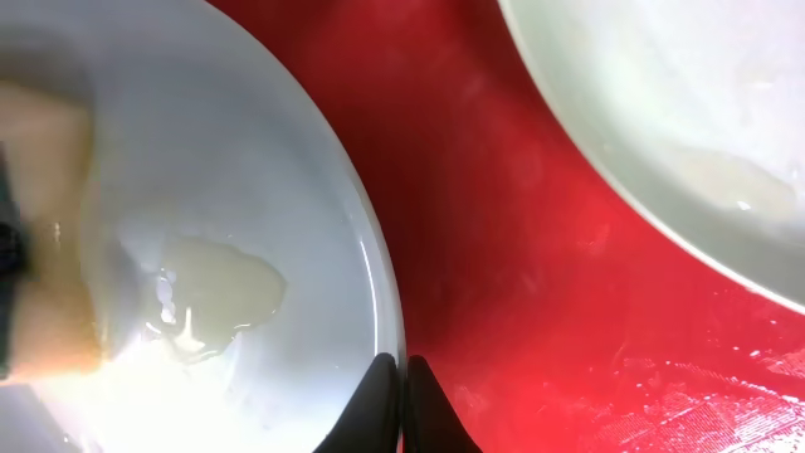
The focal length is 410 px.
Find the sponge in the image. Is the plate at (x=228, y=170) to the right or left of it?
A. right
B. left
Answer: A.
Tell me whether the sponge needs to go down or up in the image to reach the plate at (x=228, y=170).
A. down
B. up
Answer: B.
